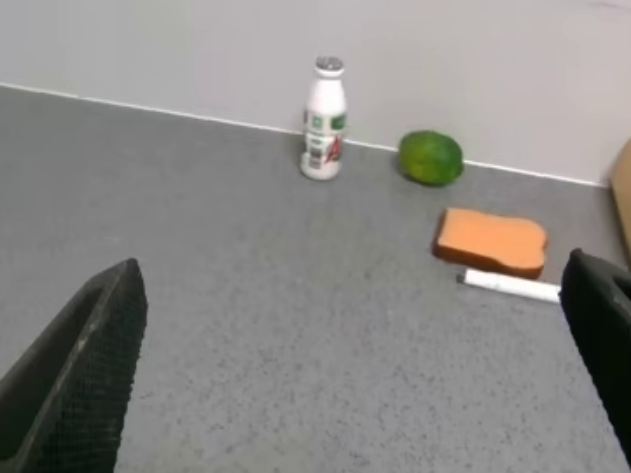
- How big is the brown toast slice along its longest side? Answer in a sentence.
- I'd put the brown toast slice at 5 inches.
